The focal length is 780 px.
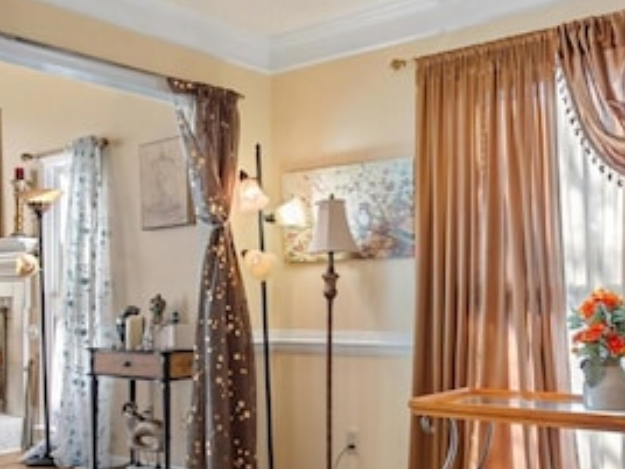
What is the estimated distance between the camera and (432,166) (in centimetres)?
385

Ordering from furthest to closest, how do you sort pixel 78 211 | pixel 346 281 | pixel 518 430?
pixel 78 211 > pixel 346 281 > pixel 518 430

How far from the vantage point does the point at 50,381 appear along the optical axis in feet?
18.3

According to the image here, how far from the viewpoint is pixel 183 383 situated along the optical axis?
16.2 feet

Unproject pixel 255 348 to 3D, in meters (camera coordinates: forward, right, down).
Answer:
(4.47, -0.33, 0.67)

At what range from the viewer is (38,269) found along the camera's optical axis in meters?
5.84

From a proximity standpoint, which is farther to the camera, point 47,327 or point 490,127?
point 47,327

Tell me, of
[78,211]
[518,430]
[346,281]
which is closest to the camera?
[518,430]

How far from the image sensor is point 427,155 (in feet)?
12.7

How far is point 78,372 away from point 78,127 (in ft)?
5.85

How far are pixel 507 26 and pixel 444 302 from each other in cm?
132

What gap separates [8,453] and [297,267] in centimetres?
298

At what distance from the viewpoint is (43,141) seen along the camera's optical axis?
599 cm

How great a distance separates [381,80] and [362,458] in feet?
6.60

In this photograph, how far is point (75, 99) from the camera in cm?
572

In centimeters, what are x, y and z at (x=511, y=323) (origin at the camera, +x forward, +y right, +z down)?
(355, 90, 41)

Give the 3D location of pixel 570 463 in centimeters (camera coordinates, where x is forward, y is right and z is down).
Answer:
(334, 112, 100)

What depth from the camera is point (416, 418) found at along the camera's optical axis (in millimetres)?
3825

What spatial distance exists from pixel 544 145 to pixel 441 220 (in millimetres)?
578

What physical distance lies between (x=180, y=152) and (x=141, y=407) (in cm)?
171

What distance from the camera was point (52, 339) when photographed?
570cm

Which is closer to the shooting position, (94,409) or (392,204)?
(392,204)

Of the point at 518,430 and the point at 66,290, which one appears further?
the point at 66,290
